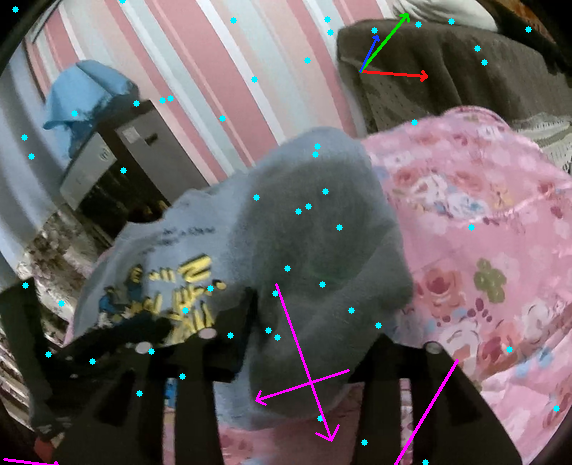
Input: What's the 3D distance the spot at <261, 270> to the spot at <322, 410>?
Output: 3.0 inches.
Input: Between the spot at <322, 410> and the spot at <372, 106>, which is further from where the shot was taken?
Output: The spot at <372, 106>.
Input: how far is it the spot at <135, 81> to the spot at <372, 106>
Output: 32.5 inches.
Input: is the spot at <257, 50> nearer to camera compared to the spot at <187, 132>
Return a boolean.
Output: True
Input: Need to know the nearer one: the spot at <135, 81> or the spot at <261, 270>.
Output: The spot at <261, 270>.
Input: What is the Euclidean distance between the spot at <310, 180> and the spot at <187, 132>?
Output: 30.1 inches.
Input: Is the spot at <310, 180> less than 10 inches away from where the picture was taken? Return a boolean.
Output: True
